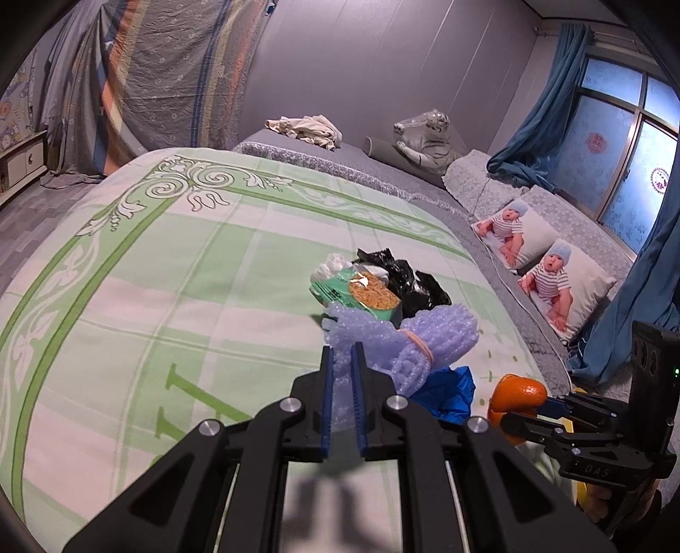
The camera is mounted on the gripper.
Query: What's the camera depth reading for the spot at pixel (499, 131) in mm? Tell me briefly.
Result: Approximately 1870 mm.
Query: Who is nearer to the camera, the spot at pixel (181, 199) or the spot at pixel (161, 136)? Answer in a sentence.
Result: That would be the spot at pixel (181, 199).
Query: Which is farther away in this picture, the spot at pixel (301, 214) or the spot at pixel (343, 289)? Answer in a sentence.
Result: It would be the spot at pixel (301, 214).
